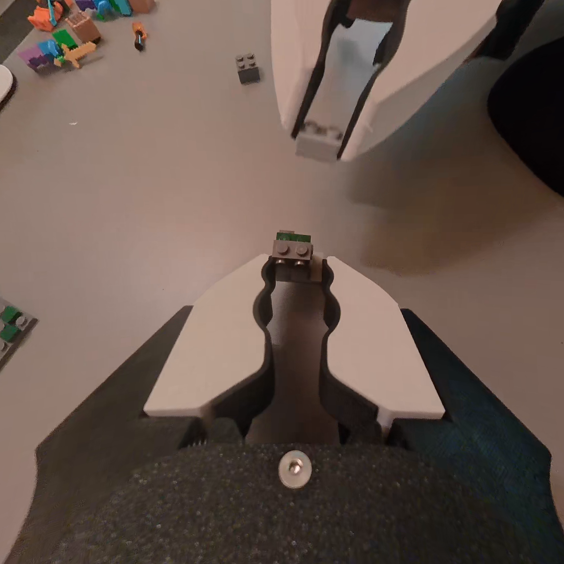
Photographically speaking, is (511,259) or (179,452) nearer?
(179,452)

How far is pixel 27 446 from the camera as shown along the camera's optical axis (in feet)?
0.499

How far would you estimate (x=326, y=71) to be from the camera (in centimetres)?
21.1

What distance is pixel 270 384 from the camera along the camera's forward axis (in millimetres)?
78

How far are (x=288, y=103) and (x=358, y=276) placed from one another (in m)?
0.066

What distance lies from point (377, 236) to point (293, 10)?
0.113 m

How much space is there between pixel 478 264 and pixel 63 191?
276mm

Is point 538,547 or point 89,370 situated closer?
point 538,547

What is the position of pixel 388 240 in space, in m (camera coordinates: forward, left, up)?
(0.161, -0.065, 0.025)

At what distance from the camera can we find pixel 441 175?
0.170 metres

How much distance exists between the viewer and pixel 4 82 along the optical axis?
24.5cm

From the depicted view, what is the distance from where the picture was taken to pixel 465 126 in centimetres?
17.9

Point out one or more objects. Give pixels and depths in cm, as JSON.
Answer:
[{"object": "dark grey brick", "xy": [247, 68], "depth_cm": 20.8}]

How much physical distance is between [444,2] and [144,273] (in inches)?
7.11

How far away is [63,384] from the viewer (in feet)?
0.526

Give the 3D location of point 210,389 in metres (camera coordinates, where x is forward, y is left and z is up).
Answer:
(0.068, 0.016, -0.026)

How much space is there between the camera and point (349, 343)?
7.9cm

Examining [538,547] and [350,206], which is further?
[350,206]
